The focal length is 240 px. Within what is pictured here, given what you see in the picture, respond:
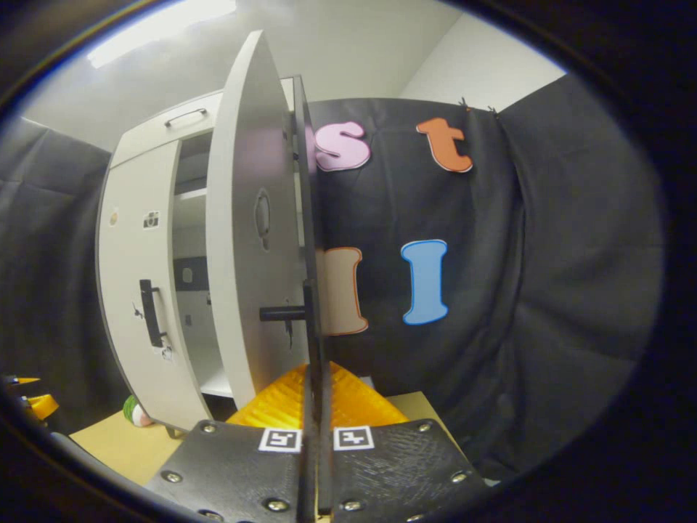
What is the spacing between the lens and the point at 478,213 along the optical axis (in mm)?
700

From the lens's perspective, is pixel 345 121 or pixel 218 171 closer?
pixel 218 171

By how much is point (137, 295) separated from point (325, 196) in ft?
1.99

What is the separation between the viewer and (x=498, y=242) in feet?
2.24

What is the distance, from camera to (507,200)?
26.27 inches

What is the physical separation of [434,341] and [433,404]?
411 mm

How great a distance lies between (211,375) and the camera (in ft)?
1.40

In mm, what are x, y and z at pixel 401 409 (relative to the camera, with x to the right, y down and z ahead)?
(220, 619, 695)

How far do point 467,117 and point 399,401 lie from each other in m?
1.32

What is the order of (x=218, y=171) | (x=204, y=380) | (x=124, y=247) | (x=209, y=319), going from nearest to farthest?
(x=218, y=171) → (x=124, y=247) → (x=204, y=380) → (x=209, y=319)

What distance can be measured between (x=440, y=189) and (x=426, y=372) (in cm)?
74.6

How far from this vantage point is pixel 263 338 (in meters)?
0.13

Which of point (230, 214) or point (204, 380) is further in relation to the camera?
point (204, 380)

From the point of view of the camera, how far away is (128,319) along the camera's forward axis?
1.030ft

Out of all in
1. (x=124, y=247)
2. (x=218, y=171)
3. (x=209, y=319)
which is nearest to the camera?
(x=218, y=171)

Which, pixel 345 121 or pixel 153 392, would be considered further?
pixel 345 121

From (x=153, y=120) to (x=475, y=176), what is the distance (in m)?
1.01

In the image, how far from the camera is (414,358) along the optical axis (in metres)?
0.76

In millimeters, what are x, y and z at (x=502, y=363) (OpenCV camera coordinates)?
(670, 470, 735)

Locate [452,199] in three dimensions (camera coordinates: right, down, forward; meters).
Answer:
(0.354, -0.234, 0.703)

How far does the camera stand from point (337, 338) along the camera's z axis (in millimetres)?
742

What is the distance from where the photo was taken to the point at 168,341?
1.059 ft
